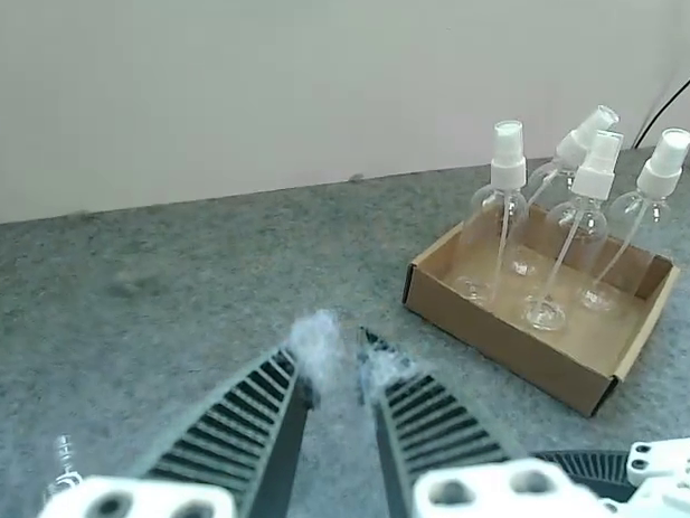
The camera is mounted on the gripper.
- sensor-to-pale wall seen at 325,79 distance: 46.2 centimetres.
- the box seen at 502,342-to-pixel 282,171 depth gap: 16.4 centimetres.
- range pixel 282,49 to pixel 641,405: 38.2 centimetres.
